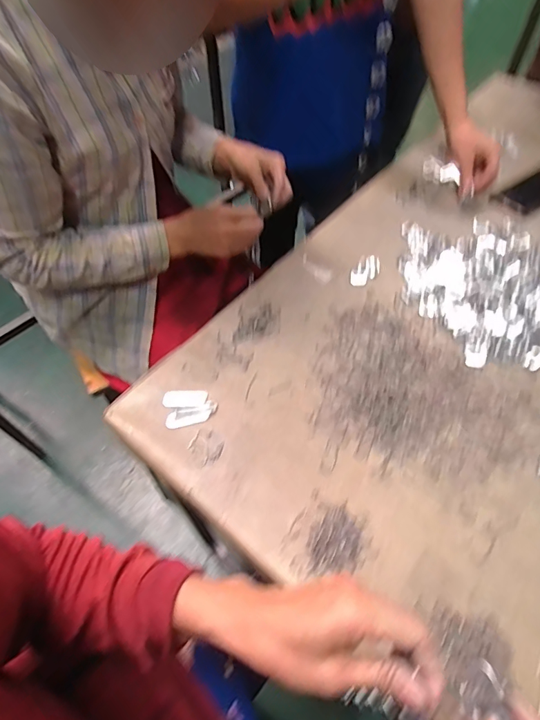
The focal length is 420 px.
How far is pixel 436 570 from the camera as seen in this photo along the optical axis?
1.411 feet

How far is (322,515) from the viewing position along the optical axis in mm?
458

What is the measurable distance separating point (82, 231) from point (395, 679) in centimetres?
59.8

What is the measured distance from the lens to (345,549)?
0.43m

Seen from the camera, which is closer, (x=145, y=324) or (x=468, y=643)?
(x=468, y=643)

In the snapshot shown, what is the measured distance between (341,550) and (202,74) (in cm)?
158.1

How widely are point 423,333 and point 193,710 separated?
0.51 m

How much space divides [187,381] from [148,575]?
11.50 inches

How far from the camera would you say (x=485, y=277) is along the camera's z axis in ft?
2.11

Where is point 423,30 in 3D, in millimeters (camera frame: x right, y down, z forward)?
(275, -590, 753)

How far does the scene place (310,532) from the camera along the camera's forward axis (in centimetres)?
45.0

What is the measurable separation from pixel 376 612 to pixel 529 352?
47.5cm

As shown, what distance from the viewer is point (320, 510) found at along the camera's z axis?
18.24 inches

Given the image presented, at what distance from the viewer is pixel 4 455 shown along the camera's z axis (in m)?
1.36

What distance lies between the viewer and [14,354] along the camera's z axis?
1587 millimetres

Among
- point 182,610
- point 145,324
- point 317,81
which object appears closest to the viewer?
point 182,610

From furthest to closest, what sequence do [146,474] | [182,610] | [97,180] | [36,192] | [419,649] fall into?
[146,474]
[97,180]
[36,192]
[182,610]
[419,649]

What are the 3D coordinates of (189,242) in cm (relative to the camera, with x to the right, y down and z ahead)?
(-11.1, -16.3, 58.2)

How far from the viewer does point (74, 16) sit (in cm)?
45.3

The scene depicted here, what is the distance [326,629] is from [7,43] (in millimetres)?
581

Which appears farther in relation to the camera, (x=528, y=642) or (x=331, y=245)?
(x=331, y=245)

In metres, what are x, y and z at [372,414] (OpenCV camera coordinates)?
(0.127, 0.067, 0.523)

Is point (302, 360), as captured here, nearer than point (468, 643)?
No
